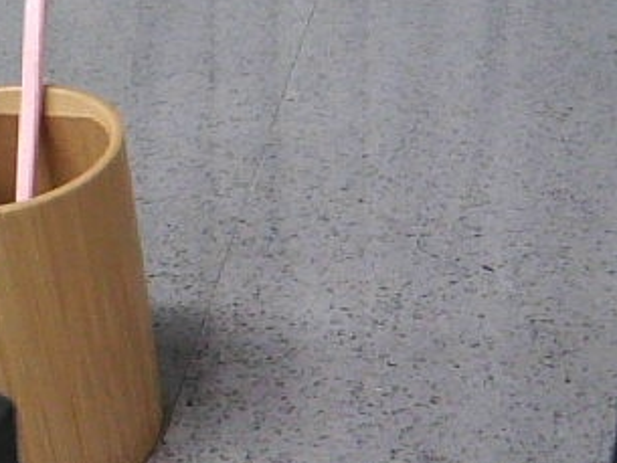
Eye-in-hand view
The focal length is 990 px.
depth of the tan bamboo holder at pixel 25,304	12.1 inches.
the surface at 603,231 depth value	19.1 inches.
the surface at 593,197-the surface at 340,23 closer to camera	The surface at 593,197.
